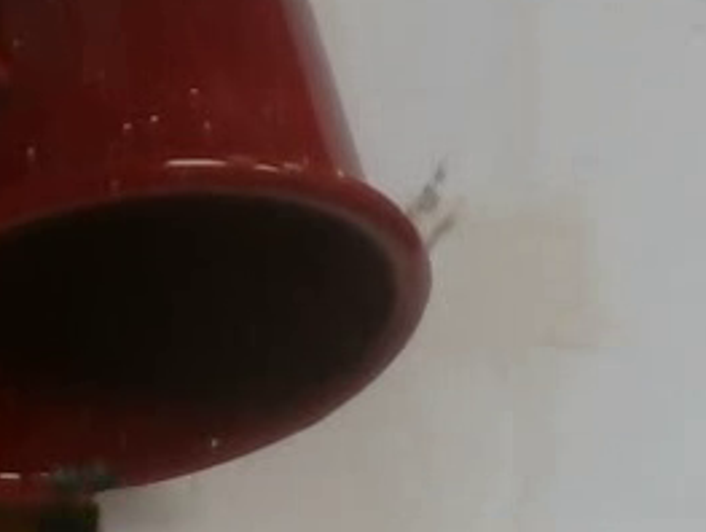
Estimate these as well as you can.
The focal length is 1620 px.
whats closer to the camera point (140,256) or point (575,141)
point (140,256)
What distance separates point (567,436) from the camera?
approx. 36 cm
What's the depth of point (514,119) in this frame?
approx. 40 cm
